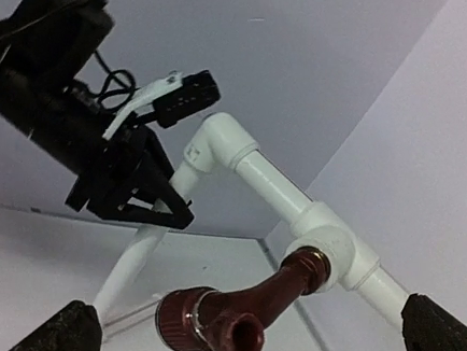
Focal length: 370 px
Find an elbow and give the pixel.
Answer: [225, 140]
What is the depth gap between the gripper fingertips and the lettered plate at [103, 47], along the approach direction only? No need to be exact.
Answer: Can't see any lettered plate
